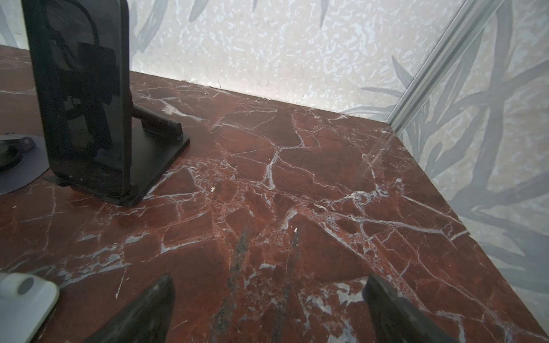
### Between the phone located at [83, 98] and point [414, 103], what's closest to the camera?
phone located at [83, 98]

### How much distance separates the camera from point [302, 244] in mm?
198

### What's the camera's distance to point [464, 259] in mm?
228

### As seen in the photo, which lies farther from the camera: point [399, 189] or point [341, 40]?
point [341, 40]

